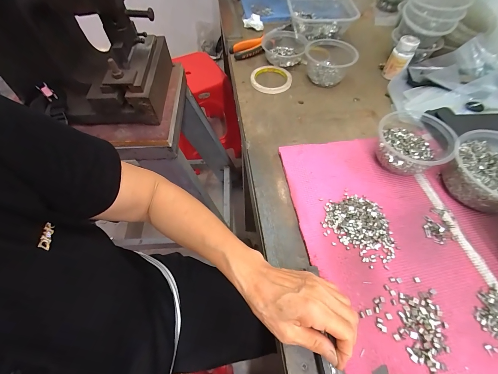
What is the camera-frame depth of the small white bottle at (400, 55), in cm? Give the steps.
Edges: (413, 36), (386, 79)
Real size across the view ≈ 11.9 cm
Apparent size = √((413 - 386)² + (79 - 36)²) = 51 px
Focal length ≈ 230 px
Distance from the camera = focal length × real size / apparent size = 230 × 11.9 / 51 = 53.7 cm
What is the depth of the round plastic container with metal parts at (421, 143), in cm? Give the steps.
Edges: (377, 142), (456, 142)
Real size across the view ≈ 13.7 cm
Apparent size = 456 - 377 = 79 px
Distance from the camera = focal length × real size / apparent size = 230 × 13.7 / 79 = 39.9 cm
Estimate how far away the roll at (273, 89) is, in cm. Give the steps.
Edges: (250, 79), (292, 79)
Real size across the view ≈ 10.2 cm
Apparent size = 292 - 250 = 42 px
Distance from the camera = focal length × real size / apparent size = 230 × 10.2 / 42 = 55.9 cm
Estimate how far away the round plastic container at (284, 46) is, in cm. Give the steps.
Edges: (261, 43), (307, 43)
Real size across the view ≈ 11.9 cm
Apparent size = 307 - 261 = 46 px
Distance from the camera = focal length × real size / apparent size = 230 × 11.9 / 46 = 59.5 cm
